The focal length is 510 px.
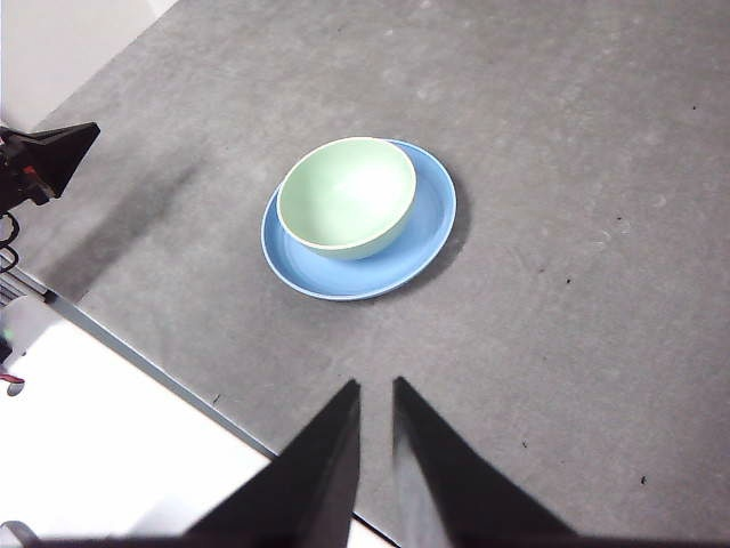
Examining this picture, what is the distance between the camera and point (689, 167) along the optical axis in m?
0.48

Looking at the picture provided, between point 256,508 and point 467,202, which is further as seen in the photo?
point 467,202

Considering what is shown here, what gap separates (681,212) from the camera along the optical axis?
461 mm

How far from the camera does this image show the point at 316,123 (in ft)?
2.07

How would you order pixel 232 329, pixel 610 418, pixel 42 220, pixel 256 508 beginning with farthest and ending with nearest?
pixel 42 220 > pixel 232 329 > pixel 610 418 > pixel 256 508

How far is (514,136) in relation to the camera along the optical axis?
0.55m

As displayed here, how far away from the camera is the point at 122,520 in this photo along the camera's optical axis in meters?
0.42

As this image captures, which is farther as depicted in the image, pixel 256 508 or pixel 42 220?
pixel 42 220

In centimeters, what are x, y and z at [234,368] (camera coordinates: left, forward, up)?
(12.9, 47.7, -8.9)

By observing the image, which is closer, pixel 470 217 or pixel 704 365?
pixel 704 365

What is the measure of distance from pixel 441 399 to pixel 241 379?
0.601 feet

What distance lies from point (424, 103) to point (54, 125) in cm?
54.0

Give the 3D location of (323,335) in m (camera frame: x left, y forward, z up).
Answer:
(0.047, 0.475, -0.058)

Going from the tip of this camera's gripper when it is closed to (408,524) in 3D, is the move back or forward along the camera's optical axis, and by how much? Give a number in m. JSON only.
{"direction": "back", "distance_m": 0.021}

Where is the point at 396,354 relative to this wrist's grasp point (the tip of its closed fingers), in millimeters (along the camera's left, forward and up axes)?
(-18, 325, -42)

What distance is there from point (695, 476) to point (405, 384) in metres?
0.34

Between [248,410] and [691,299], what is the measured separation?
0.38 meters

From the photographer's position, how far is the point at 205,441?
445 mm

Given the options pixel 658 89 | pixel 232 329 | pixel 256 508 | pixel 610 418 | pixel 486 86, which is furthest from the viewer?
pixel 486 86

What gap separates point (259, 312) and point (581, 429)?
303 mm

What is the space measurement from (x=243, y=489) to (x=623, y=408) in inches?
14.97

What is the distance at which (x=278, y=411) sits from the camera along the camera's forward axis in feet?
1.46

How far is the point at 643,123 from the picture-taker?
0.52 metres

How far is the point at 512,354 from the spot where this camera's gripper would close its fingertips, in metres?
0.33

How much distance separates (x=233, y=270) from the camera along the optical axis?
53.9cm

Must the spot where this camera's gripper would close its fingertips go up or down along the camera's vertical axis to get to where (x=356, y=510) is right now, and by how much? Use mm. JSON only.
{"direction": "down", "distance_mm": 151}

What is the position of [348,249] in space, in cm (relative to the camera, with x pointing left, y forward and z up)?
(2.3, 45.5, 2.0)
